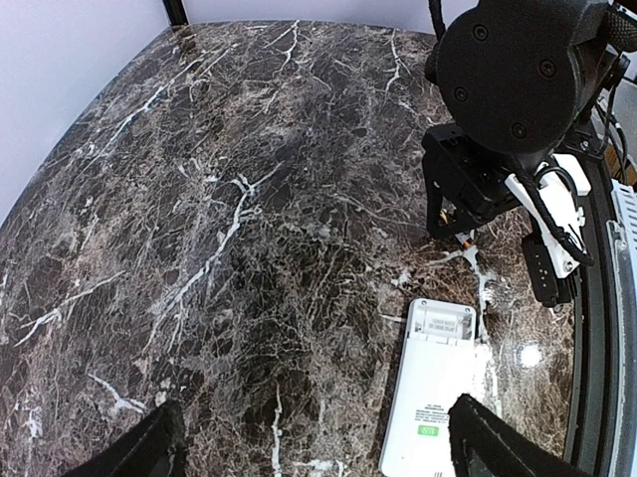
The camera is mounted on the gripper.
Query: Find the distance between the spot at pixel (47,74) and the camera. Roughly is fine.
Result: about 39cm
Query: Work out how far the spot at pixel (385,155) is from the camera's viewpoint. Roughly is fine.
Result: about 34cm
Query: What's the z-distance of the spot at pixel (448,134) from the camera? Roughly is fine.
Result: about 21cm
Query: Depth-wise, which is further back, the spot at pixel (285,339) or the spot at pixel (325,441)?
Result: the spot at pixel (285,339)
